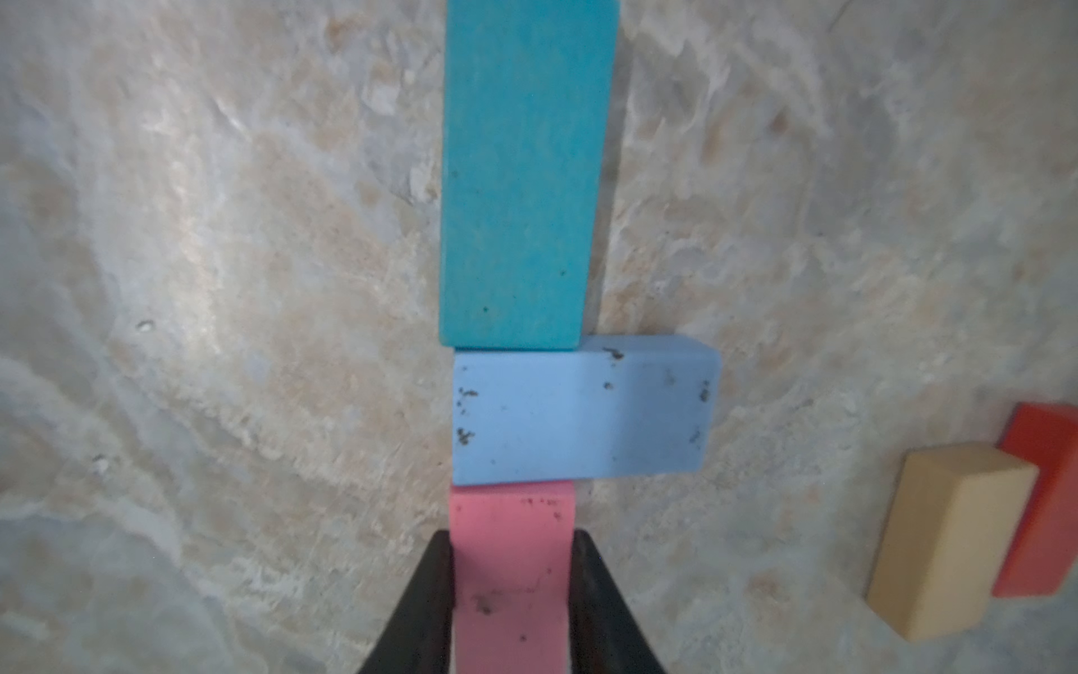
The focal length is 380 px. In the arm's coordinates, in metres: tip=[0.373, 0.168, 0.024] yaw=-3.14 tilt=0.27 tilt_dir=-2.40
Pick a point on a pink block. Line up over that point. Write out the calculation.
Pink block: at (511, 560)
Spot straight below the gripper: (518, 552)
Gap right in the image ≈ -0.003 m
Gap up in the image ≈ 0.003 m
Image right, in the arm's axes = (cos(yaw), sin(yaw)) = (cos(-3.14), sin(-3.14)) = (-1.000, -0.002)
Image up, in the arm's axes = (-sin(yaw), cos(yaw)) = (0.002, -1.000)
Move = gap right × image right + gap up × image up = -0.003 × (-1.000, -0.002) + 0.003 × (0.002, -1.000) = (0.003, -0.003) m
Goal = tip + move = (0.373, 0.168) + (0.003, -0.003) = (0.376, 0.165) m
Length of the move = √(0.003² + (-0.003)²) = 0.004 m
Already lined up (within 0.02 m)? 0.004 < 0.02, so yes
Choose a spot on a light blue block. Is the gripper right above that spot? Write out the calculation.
Light blue block: at (584, 409)
Spot straight below the gripper: (518, 552)
Gap right in the image ≈ 0.014 m
Gap up in the image ≈ 0.037 m
Image right, in the arm's axes = (cos(yaw), sin(yaw)) = (cos(-3.14), sin(-3.14)) = (-1.000, -0.002)
Image up, in the arm's axes = (-sin(yaw), cos(yaw)) = (0.002, -1.000)
Move = gap right × image right + gap up × image up = 0.014 × (-1.000, -0.002) + 0.037 × (0.002, -1.000) = (-0.014, -0.037) m
Goal = tip + move = (0.373, 0.168) + (-0.014, -0.037) = (0.359, 0.131) m
Length of the move = √((-0.014)² + (-0.037)²) = 0.040 m
Lined up (within 0.02 m)? 0.040 ≥ 0.02, so no
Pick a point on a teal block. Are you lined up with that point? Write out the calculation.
Teal block: at (519, 176)
Spot straight below the gripper: (518, 552)
Gap right in the image ≈ -0.001 m
Gap up in the image ≈ 0.082 m
Image right, in the arm's axes = (cos(yaw), sin(yaw)) = (cos(-3.14), sin(-3.14)) = (-1.000, -0.002)
Image up, in the arm's axes = (-sin(yaw), cos(yaw)) = (0.002, -1.000)
Move = gap right × image right + gap up × image up = -0.001 × (-1.000, -0.002) + 0.082 × (0.002, -1.000) = (0.001, -0.082) m
Goal = tip + move = (0.373, 0.168) + (0.001, -0.082) = (0.374, 0.086) m
Length of the move = √(0.001² + (-0.082)²) = 0.082 m
Lined up (within 0.02 m)? 0.082 ≥ 0.02, so no
